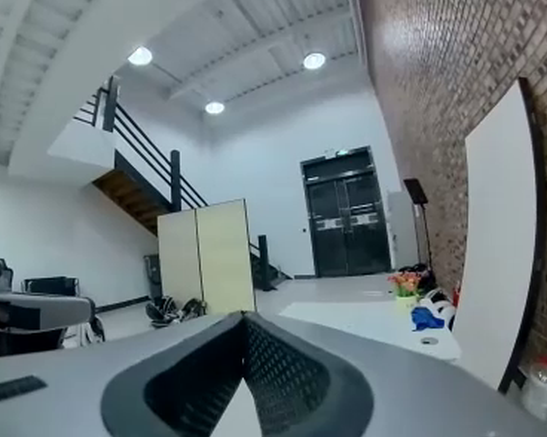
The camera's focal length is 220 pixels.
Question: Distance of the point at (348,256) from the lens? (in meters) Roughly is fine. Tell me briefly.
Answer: Measured from the camera, the point at (348,256) is 5.88 m away.

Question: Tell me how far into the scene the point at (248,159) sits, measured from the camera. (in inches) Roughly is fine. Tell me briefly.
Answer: From the lens, the point at (248,159) is about 272 in away.

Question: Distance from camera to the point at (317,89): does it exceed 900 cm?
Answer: no

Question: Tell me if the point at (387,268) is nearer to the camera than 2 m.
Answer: no

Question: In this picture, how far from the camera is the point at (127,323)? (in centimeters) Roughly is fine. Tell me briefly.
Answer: The point at (127,323) is at a depth of 313 cm.

